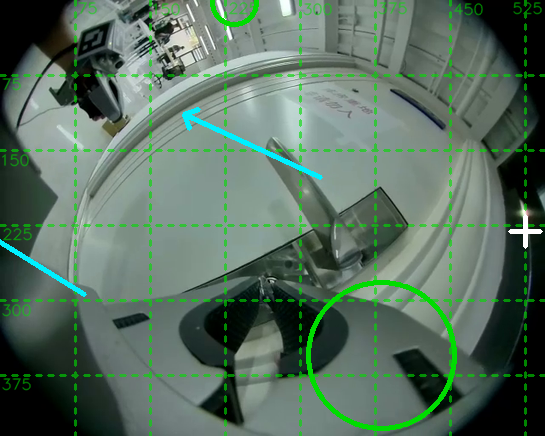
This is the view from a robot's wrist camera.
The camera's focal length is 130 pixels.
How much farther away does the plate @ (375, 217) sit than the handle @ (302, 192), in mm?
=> Depth difference is 44 millimetres.
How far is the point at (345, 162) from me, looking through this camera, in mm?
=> I'd estimate 184 millimetres.
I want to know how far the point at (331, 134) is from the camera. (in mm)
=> Roughly 210 millimetres.
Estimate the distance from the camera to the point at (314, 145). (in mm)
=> Roughly 205 millimetres from the viewpoint.
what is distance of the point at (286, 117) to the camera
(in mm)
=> Close to 247 millimetres.
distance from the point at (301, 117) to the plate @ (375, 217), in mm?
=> That's roughly 257 millimetres.
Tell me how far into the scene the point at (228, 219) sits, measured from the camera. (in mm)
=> Looks like 175 millimetres.
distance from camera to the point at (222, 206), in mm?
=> It's 184 millimetres away.
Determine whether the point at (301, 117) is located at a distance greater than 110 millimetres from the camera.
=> Yes.
